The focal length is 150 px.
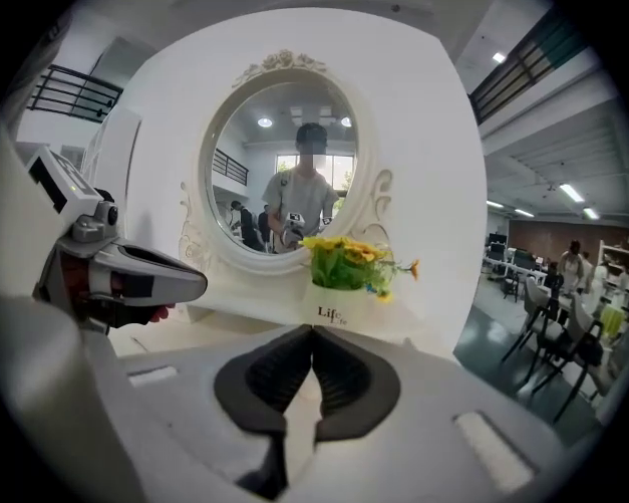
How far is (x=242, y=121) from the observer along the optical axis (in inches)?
14.03

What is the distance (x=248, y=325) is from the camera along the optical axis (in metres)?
0.37

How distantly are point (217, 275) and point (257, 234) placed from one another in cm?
18.4

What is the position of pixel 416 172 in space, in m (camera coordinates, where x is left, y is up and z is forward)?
(-0.253, 0.196, 0.307)

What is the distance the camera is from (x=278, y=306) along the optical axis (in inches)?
12.77

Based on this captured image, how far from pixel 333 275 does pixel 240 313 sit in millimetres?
214

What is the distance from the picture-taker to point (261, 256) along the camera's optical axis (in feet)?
1.28

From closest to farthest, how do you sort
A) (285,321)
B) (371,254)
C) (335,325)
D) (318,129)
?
(371,254) → (335,325) → (285,321) → (318,129)

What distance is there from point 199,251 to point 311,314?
15.57 inches

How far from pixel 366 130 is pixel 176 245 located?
0.67m

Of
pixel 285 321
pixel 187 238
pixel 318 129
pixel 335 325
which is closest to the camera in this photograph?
pixel 335 325

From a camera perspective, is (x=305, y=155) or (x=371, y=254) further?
(x=305, y=155)

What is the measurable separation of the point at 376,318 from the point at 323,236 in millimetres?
218

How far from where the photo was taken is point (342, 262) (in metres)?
0.23

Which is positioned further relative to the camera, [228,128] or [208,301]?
[228,128]

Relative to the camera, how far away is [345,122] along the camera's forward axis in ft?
1.09

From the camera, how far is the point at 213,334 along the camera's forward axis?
309mm

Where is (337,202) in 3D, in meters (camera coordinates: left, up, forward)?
(-0.059, 0.125, 0.372)

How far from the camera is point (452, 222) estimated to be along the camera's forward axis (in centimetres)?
32.3

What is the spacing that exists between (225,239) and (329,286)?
33.1 cm

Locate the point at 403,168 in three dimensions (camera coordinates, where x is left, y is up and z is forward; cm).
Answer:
(-21.5, 20.1, 30.7)

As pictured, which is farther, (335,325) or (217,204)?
(217,204)

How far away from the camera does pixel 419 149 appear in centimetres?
29.7
